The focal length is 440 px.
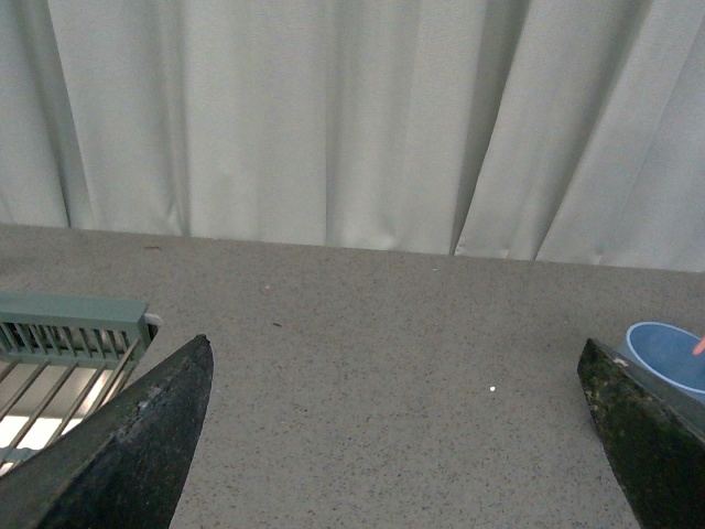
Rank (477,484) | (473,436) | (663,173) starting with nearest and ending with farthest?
(477,484) → (473,436) → (663,173)

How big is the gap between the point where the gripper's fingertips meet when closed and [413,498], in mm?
303

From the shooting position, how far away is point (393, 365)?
473 millimetres

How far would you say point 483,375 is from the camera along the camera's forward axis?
470mm

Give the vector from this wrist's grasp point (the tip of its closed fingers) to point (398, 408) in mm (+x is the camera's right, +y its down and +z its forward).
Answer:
(35, 114, 324)

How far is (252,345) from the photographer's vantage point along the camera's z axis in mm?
486

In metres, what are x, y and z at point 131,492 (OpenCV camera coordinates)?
(-0.035, 0.035, 0.070)

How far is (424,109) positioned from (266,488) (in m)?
0.45

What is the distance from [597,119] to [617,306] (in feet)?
0.82

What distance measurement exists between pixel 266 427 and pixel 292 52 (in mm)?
415

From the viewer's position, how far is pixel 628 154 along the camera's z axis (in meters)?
0.56

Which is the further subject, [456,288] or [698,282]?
[698,282]

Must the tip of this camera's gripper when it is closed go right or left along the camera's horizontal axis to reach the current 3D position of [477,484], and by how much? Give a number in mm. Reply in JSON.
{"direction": "right", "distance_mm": 96}

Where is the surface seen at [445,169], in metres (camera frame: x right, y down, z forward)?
(0.125, -0.136, 0.584)

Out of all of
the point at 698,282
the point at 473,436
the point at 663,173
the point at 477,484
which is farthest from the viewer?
the point at 698,282

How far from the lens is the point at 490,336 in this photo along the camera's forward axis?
1.714ft

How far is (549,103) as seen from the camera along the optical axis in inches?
21.06

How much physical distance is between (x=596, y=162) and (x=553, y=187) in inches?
2.54

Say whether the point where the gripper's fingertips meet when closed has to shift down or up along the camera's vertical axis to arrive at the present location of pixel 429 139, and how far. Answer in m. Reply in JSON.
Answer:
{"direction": "up", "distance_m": 0.188}

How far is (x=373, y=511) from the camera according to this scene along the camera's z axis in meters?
0.34

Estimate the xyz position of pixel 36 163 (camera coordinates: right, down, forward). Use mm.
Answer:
(-444, -153, 615)

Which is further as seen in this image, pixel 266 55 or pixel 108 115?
pixel 108 115

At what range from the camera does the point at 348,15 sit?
0.50 meters

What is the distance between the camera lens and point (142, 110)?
57.2 centimetres

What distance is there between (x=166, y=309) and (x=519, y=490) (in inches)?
16.68

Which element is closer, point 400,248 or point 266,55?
point 266,55

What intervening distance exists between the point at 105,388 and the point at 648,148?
0.70m
